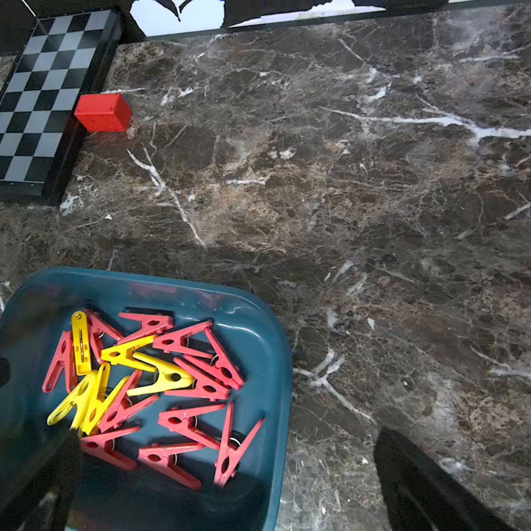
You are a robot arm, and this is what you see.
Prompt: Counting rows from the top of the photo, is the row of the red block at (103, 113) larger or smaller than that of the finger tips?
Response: Smaller.

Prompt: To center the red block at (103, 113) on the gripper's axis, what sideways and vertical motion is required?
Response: Left by 5.8 inches / up by 3.5 inches.

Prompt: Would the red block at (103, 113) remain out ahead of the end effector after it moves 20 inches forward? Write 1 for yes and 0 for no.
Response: 0

